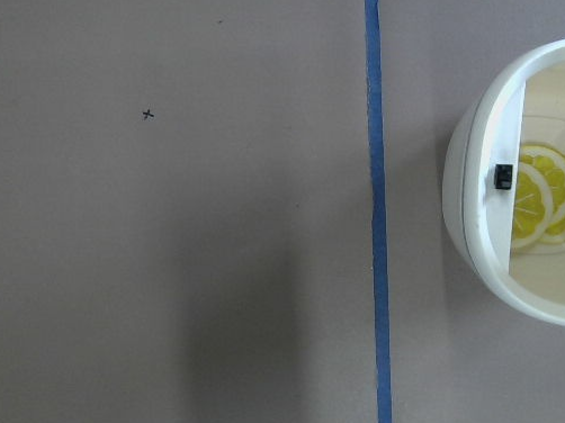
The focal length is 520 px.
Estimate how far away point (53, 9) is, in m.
0.385
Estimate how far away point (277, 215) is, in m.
0.381
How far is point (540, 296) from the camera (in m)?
0.242
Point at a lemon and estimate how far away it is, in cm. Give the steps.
Location: (534, 199)
Opposite edges: (530, 243), (537, 170)
Size in pixels = √((537 − 530)² + (243 − 170)²) = 73 px
Real size ≈ 5.2 cm
Distance from the camera = focal length × real size / size in pixels = 520 × 5.2 / 73 = 37.0 cm
